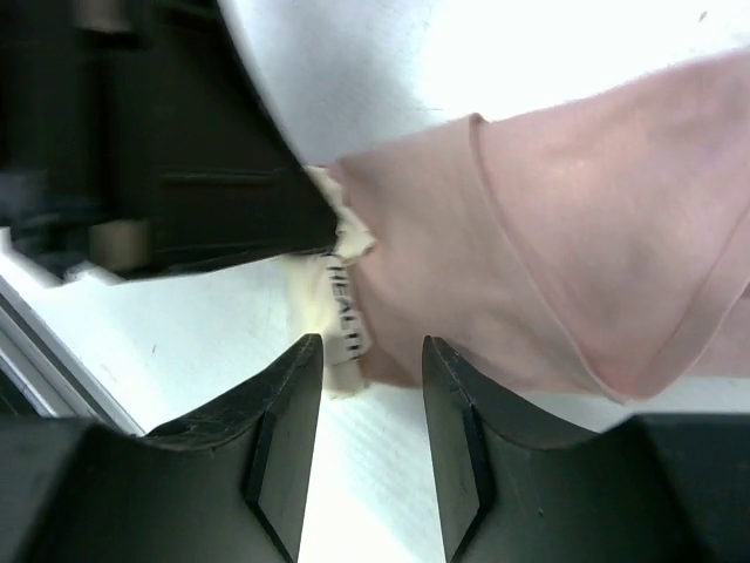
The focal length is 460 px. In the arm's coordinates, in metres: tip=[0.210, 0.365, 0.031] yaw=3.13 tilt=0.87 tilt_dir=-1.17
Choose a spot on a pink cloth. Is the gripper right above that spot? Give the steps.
Pink cloth: at (568, 241)
Where the gripper would land: (388, 327)
Error right in the image ≈ 0.059 m
Error up in the image ≈ 0.032 m
Image right, in the arm's axes = (cos(yaw), sin(yaw)) = (cos(3.13), sin(3.13)) = (-1.000, 0.012)
Image up, in the arm's axes = (-sin(yaw), cos(yaw)) = (-0.012, -1.000)
Move = error right × image right + error up × image up = 0.059 × (-1.000, 0.012) + 0.032 × (-0.012, -1.000) = (-0.059, -0.031) m
New position = tip + move = (0.210, 0.365) + (-0.059, -0.031) = (0.151, 0.334) m
Distance to move = √((-0.059)² + (-0.031)²) = 0.067 m
Lined up (within 0.02 m)? 0.067 ≥ 0.02, so no
